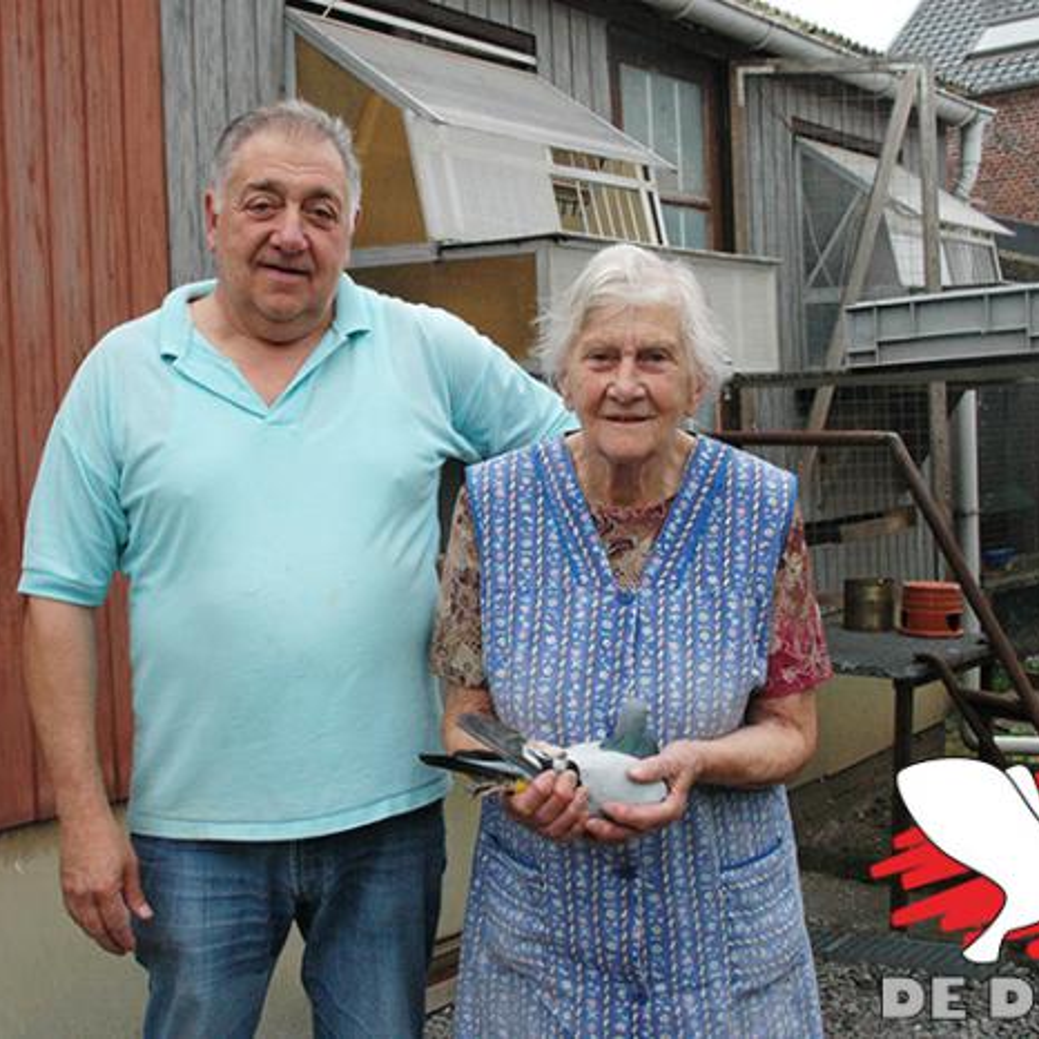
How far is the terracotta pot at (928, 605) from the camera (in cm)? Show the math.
Edge pixels: (899, 609), (965, 609)
Physical size ~ 26.7 cm
Size in the image = 965 - 899 = 66 px
Focal length ~ 1490 px
Distance = focal length * physical size / size in the image = 1490 * 26.7 / 66 = 602.8 cm
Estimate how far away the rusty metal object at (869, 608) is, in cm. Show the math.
Edge pixels: (869, 576), (869, 632)
Physical size ~ 23.7 cm
Size in the image = 632 - 576 = 56 px
Distance = focal length * physical size / size in the image = 1490 * 23.7 / 56 = 630.6 cm
